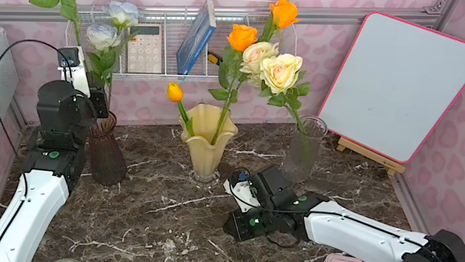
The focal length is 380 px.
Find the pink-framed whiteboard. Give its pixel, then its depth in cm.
(391, 90), 92.6 cm
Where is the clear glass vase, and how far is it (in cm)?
(309, 129), 100.4 cm
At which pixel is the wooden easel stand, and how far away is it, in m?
(392, 167), 1.080 m
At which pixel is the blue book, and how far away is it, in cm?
(194, 45), 91.3 cm
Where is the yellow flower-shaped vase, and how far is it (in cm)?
(205, 153), 94.0 cm
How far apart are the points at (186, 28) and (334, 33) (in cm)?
41.2
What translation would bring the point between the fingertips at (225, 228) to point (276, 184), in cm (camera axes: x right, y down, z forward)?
7.5, -11.9, -17.9
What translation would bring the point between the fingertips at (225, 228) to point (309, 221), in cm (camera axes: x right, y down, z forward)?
10.7, -6.4, -27.2
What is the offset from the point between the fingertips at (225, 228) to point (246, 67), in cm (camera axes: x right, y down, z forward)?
2.8, -35.3, -12.3
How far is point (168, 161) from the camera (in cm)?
113.8
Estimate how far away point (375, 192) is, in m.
1.06
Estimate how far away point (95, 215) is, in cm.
102.0
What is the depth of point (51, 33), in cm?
103.2
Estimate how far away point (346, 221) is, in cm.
58.2
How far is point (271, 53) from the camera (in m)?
0.74
